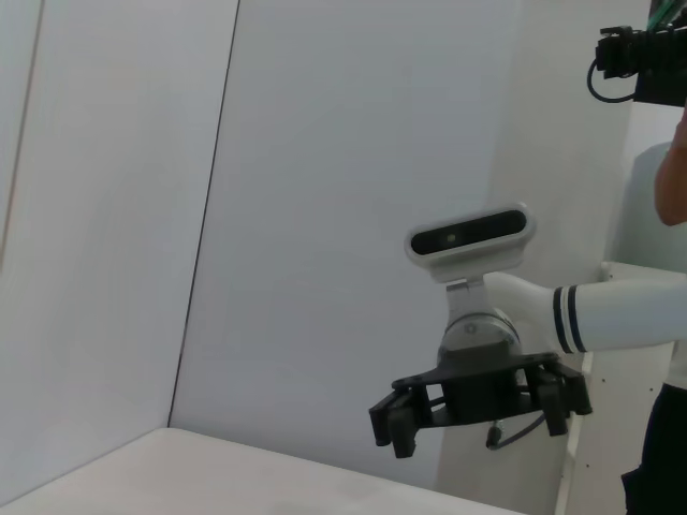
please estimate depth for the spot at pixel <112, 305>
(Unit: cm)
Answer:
Roughly 74.9cm from the viewpoint.
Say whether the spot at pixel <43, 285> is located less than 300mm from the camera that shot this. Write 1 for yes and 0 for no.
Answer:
0
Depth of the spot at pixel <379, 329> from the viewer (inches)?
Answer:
35.4in from the camera.
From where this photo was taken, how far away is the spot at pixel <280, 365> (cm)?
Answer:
Depth: 92.1cm.
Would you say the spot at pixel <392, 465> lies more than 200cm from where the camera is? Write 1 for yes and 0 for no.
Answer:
0
